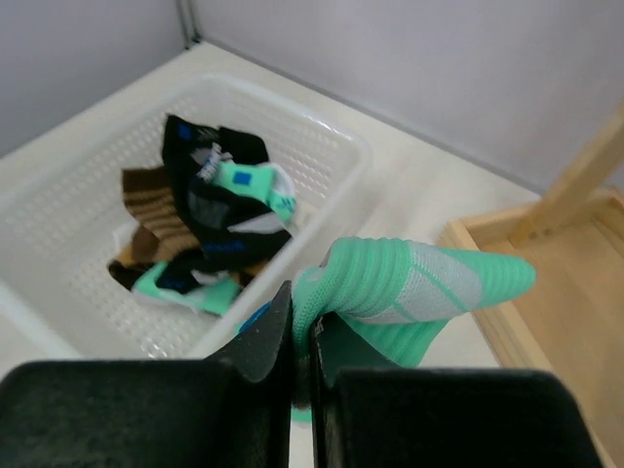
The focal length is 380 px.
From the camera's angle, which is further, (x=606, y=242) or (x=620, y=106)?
(x=606, y=242)

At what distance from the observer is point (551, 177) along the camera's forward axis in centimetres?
53.3

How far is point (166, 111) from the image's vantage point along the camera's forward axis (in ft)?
1.506

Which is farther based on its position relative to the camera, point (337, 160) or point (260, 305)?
point (337, 160)

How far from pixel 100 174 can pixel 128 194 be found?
0.038m

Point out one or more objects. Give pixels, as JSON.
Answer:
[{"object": "grey band", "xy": [409, 283]}]

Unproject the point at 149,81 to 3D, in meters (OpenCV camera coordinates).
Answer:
(-0.276, -0.265, 0.645)

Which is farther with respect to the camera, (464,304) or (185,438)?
(464,304)

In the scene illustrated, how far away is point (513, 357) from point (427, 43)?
1.339ft

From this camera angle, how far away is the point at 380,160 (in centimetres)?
55.6

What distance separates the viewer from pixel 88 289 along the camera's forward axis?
41.4 cm

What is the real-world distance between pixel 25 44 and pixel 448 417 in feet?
2.412

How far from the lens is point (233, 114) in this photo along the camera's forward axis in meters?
0.500

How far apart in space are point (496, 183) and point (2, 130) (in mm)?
743

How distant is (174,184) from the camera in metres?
0.434

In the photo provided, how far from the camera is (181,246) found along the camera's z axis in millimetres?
382

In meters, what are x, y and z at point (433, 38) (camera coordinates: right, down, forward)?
(0.162, -0.265, 0.504)

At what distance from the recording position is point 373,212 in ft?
1.639
